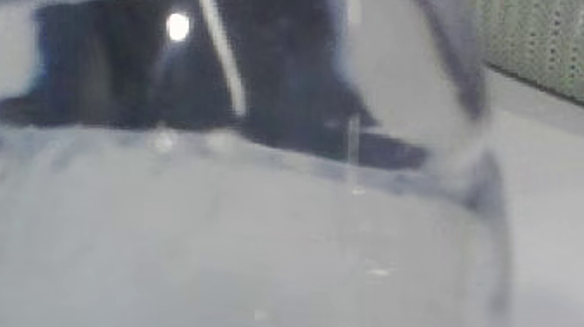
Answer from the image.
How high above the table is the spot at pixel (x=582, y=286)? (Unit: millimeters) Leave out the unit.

0

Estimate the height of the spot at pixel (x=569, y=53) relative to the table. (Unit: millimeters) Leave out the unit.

25

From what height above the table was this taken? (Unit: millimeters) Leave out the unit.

200

